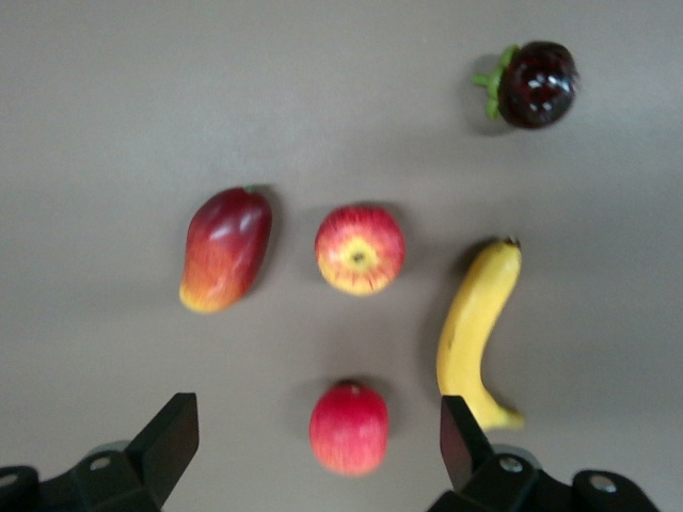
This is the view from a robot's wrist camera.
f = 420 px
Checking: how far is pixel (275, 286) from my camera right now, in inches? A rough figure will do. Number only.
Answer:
16
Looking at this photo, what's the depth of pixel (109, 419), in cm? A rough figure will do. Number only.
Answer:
46
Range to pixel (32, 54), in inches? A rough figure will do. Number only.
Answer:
14
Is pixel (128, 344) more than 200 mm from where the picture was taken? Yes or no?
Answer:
Yes.
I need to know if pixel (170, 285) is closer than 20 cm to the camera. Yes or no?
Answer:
No.
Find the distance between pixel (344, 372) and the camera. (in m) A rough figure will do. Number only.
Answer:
0.42
